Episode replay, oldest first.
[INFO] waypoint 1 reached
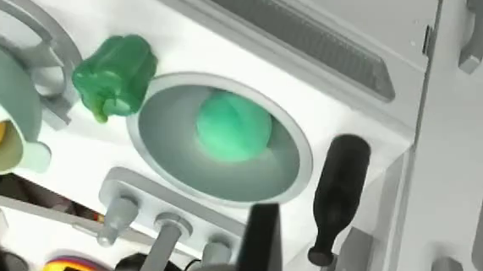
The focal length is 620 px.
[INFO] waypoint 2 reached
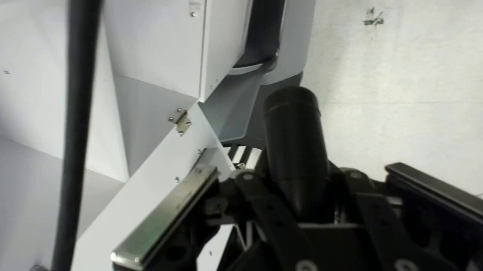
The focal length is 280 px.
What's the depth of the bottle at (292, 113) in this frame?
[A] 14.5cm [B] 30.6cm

[A]

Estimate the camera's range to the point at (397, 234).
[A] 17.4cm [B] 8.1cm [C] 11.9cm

[B]

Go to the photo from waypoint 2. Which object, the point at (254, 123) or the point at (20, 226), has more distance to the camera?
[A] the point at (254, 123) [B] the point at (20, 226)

[A]

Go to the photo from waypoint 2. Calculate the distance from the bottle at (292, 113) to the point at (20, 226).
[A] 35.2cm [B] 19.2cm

[A]

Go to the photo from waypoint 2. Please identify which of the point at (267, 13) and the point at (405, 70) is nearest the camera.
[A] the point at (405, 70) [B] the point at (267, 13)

[B]

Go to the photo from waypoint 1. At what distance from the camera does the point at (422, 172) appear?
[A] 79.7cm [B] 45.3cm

[B]

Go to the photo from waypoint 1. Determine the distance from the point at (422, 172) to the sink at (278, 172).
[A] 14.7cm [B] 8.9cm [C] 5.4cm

[A]

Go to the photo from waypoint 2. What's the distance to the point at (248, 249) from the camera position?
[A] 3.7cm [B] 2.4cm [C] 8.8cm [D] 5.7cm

[C]

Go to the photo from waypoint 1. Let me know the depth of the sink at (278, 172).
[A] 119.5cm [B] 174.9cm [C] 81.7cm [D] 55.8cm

[D]

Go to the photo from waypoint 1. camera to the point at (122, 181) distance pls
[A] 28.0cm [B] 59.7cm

[B]

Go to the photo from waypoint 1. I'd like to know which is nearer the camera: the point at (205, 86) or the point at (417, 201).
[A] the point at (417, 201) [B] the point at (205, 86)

[A]

